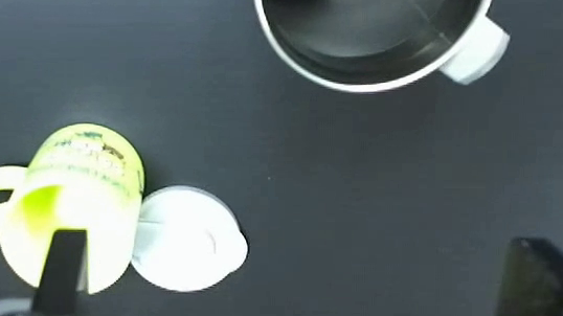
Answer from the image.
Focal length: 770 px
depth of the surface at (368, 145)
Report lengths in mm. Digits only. 568
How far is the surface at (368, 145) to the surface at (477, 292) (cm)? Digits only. 15.6
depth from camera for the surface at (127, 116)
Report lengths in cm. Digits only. 54.5
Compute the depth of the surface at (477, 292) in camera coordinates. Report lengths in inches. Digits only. 24.7
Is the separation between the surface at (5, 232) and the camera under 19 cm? nope
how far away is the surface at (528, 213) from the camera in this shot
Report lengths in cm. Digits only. 60.1
